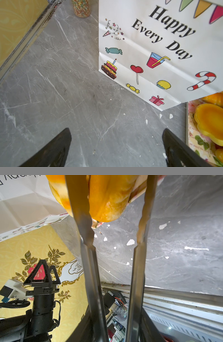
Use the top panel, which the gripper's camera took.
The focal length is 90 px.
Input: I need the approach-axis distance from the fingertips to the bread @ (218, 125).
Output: The approach depth from the fingertips to the bread @ (218, 125) is about 8.5 cm.
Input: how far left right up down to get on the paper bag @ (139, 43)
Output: To center the paper bag @ (139, 43) on the tool axis, the gripper moves 3.9 cm right and 7.1 cm up.
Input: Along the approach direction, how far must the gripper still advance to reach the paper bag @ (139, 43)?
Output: Moving straight along its axis, the tool tip reaches the level of the paper bag @ (139, 43) after 9.4 cm.
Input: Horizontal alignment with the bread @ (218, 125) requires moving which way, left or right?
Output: The lateral correction needed for the bread @ (218, 125) is to the right.
